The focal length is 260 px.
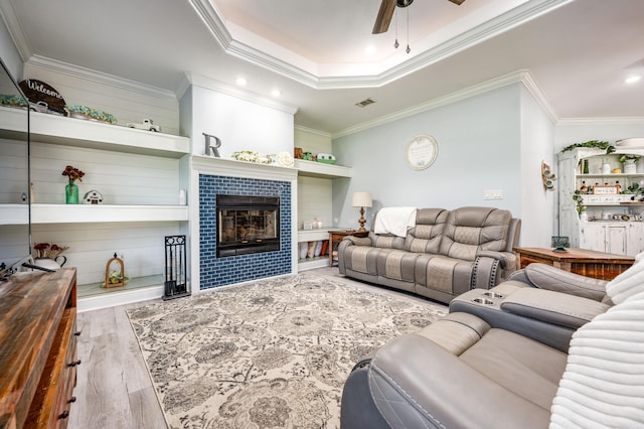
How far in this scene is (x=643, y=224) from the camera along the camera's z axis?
14.2 feet

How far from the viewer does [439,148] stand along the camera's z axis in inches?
156

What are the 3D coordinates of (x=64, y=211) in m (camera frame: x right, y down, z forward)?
(-2.63, -0.03, 2.64)

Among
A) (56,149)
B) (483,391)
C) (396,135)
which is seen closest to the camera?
(483,391)

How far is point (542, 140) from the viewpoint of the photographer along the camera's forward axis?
13.4 ft

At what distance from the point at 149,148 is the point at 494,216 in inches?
168

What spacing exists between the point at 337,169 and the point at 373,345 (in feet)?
12.1

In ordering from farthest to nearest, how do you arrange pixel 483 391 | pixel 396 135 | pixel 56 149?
1. pixel 396 135
2. pixel 56 149
3. pixel 483 391

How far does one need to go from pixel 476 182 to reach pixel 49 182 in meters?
5.29

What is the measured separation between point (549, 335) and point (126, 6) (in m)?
3.65

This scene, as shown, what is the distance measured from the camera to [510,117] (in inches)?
129

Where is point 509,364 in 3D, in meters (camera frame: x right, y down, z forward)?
(0.67, 0.54, 0.93)

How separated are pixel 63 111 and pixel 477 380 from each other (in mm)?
4126

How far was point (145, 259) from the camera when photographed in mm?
3525

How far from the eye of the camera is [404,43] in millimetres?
3176

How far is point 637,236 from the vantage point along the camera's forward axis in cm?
438

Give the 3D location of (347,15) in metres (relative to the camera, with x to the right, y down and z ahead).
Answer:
(0.27, -2.06, 2.67)

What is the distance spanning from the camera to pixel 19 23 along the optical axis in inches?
94.5

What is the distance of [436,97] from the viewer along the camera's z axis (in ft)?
12.8

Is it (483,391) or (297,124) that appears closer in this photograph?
(483,391)

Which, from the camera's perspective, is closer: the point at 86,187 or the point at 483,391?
the point at 483,391

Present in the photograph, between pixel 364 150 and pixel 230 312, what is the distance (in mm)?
3794

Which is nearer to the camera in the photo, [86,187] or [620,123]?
[86,187]
